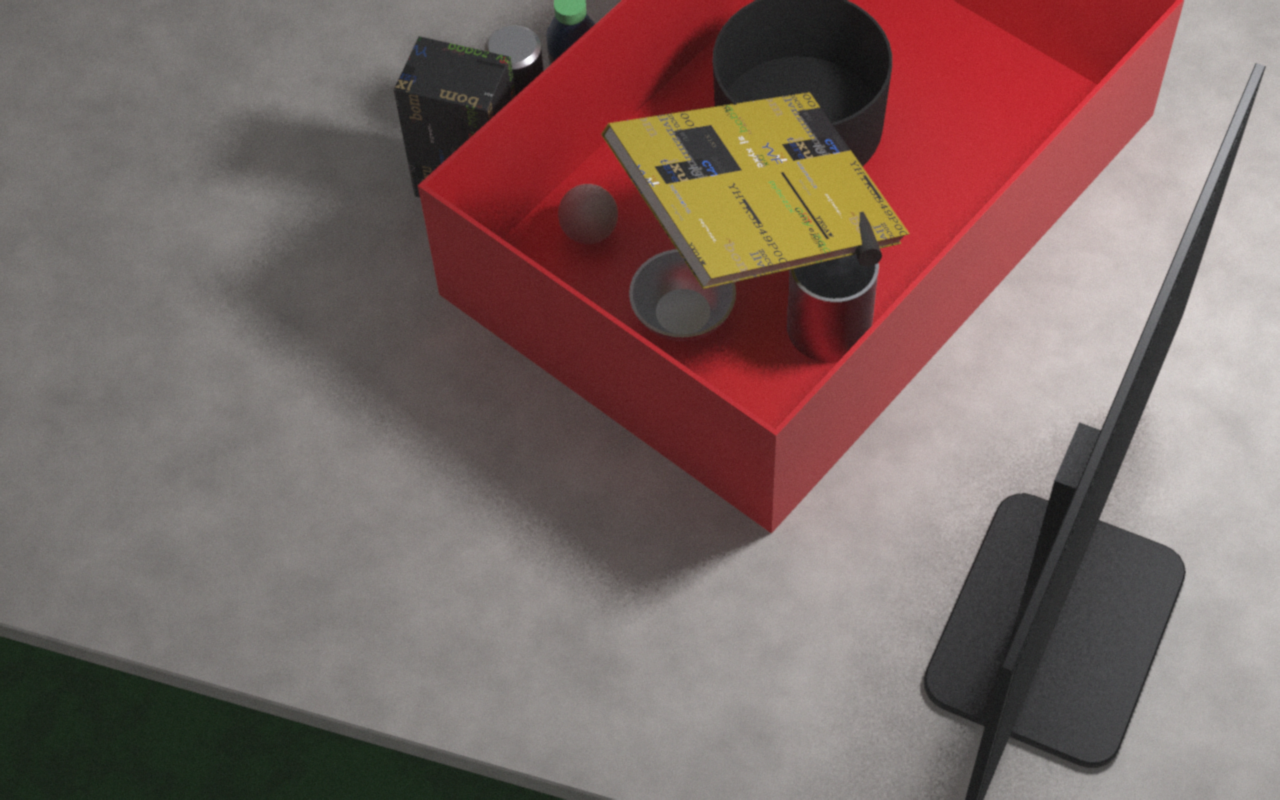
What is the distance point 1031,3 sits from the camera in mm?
2125

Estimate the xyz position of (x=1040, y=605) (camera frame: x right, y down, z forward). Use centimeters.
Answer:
(25.2, 12.9, 136.0)

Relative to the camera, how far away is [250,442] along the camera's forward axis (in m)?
1.961

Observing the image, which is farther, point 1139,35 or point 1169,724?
point 1139,35

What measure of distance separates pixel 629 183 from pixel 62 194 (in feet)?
1.819

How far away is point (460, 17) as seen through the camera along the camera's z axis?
7.276ft

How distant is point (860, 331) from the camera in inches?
77.01

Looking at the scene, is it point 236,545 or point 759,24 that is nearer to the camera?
point 236,545

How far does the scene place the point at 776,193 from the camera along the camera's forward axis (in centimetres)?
188.4

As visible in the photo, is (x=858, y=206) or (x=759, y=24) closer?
(x=858, y=206)

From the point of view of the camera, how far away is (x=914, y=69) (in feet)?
7.088

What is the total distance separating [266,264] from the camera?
206.4 cm

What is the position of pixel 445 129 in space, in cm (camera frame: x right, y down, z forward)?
(-17.9, -24.9, 198.9)

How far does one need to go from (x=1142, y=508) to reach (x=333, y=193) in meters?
0.822

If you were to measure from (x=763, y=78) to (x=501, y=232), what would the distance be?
314 millimetres

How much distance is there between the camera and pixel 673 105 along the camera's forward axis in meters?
2.146

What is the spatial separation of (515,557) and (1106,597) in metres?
0.509

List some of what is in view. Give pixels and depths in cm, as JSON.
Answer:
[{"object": "monitor", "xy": [1108, 582], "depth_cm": 185.2}, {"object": "mug", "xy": [829, 318], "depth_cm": 192.2}]
